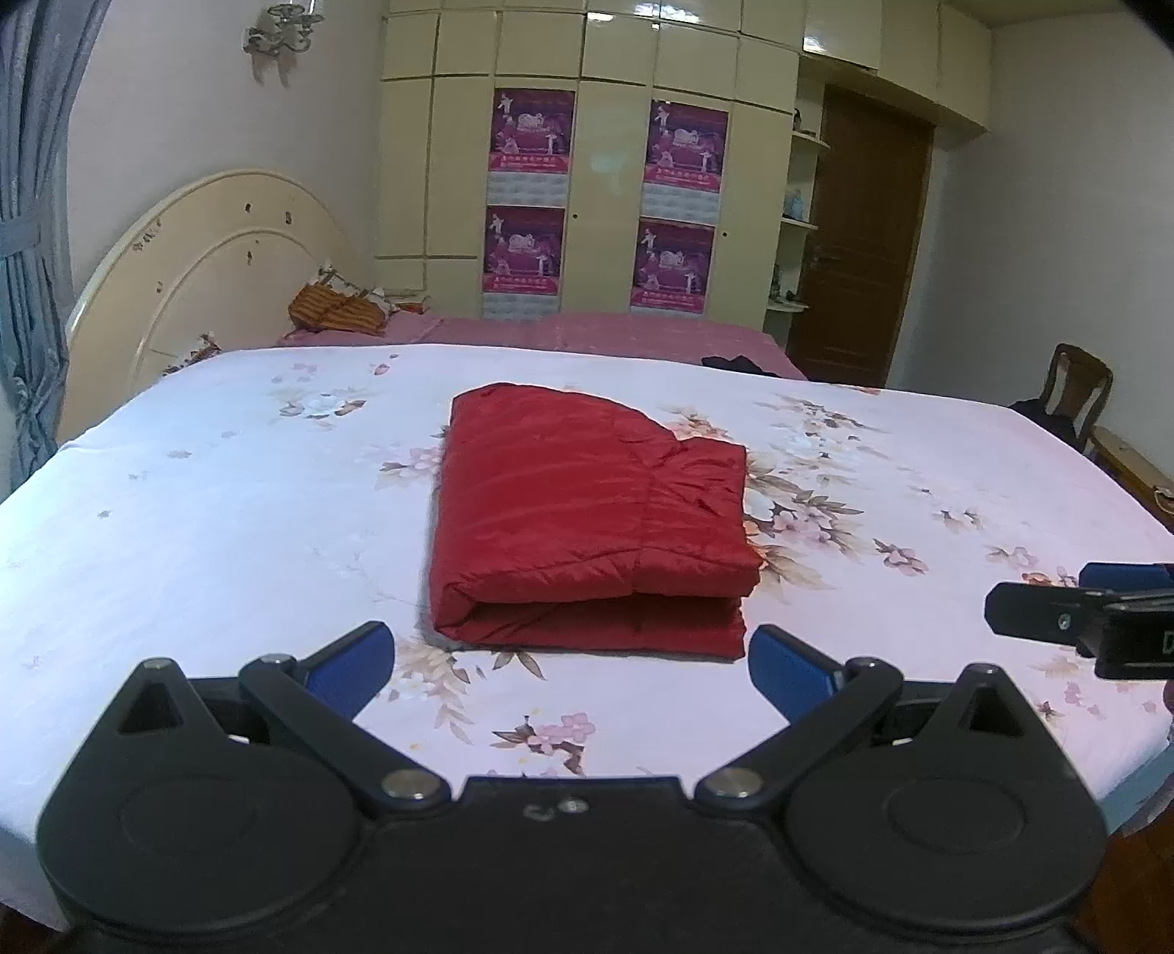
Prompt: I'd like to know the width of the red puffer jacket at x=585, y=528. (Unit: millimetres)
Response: Close to 229 mm.

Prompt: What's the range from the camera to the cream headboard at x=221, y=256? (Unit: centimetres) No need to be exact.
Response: Close to 125 cm.

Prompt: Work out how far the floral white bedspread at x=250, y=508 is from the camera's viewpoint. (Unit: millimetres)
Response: The depth is 473 mm.

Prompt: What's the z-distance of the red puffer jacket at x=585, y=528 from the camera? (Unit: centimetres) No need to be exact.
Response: 36 cm from the camera.

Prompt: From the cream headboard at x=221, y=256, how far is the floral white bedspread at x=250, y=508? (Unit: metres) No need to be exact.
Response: Roughly 1.27 m in a straight line.

